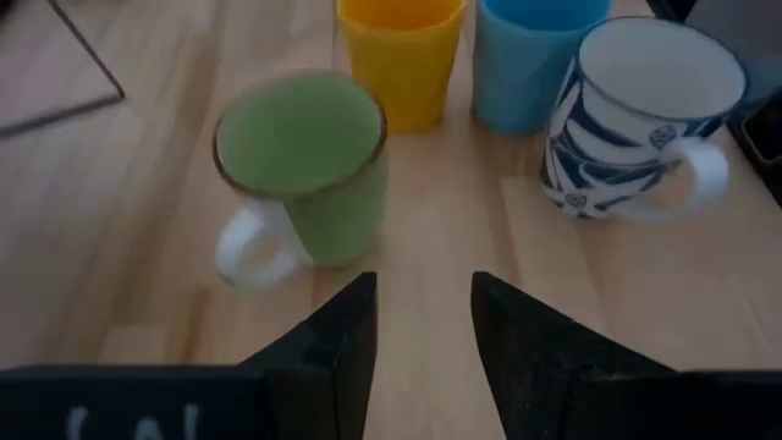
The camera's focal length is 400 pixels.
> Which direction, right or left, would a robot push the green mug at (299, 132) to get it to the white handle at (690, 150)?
Right.
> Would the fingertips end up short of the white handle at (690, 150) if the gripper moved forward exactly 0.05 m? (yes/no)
Yes.
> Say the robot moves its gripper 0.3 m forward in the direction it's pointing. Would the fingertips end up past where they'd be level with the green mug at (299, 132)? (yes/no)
Yes.
